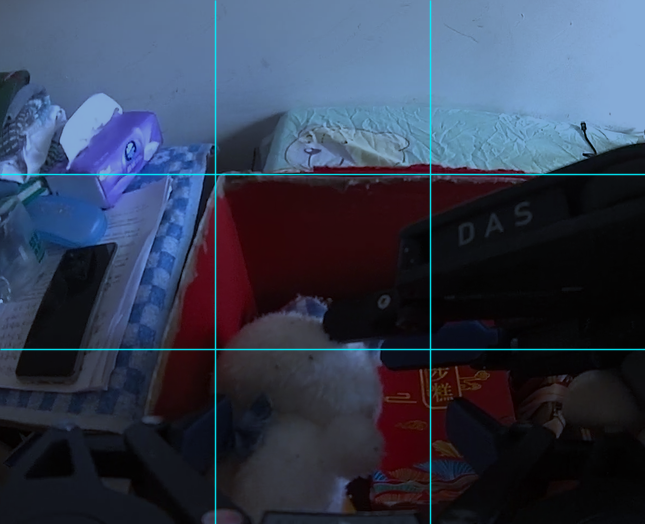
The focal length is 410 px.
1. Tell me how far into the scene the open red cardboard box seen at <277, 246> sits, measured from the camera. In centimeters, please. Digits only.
23.8
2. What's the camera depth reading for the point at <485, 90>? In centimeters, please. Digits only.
54.4
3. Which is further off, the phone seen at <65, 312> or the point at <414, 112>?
point at <414, 112>
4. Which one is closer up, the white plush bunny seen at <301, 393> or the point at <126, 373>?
white plush bunny seen at <301, 393>
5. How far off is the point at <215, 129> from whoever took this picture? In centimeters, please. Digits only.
60.4
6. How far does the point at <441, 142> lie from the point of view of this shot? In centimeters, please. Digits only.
48.8
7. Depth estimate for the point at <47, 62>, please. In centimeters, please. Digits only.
48.6
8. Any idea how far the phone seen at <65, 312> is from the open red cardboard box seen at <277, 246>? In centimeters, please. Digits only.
23.2
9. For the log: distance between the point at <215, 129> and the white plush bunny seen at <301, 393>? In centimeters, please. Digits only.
55.9
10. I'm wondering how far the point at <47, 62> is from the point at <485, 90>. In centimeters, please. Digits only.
69.5
